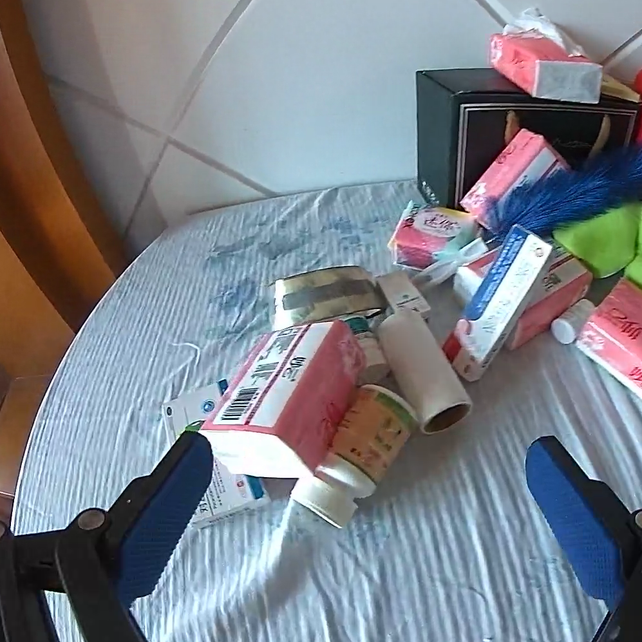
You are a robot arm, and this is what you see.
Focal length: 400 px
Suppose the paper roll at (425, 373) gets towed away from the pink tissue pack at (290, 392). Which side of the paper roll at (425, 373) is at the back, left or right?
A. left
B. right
A.
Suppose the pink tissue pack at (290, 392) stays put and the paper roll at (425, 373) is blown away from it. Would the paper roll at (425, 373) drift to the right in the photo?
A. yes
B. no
A.
